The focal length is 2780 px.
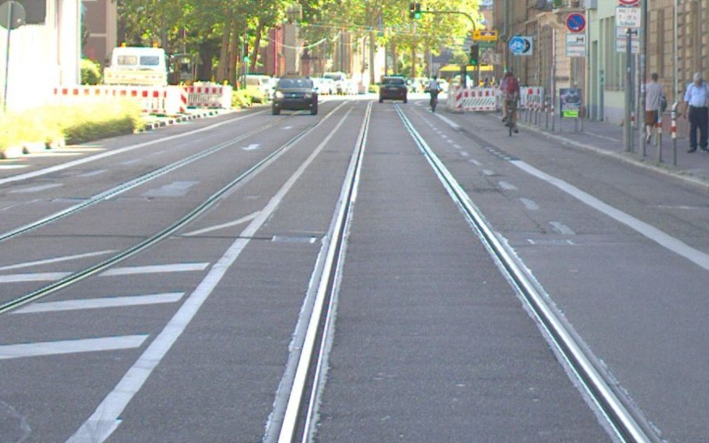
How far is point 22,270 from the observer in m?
20.3

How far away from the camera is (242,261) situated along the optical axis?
70.5ft

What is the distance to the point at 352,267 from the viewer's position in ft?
68.9

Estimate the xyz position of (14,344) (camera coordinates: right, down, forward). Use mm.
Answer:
(-1813, 655, 14971)

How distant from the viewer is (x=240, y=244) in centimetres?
2355

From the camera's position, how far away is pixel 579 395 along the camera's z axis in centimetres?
1314

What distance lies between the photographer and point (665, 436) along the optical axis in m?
11.5

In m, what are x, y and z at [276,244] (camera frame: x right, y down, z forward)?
(-0.66, 0.19, 23.64)

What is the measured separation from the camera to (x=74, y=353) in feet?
48.2

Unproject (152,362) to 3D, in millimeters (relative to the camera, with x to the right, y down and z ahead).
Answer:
(-1025, 709, 14185)

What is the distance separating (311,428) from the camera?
11.7 m

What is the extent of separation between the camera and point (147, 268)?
20.3 meters
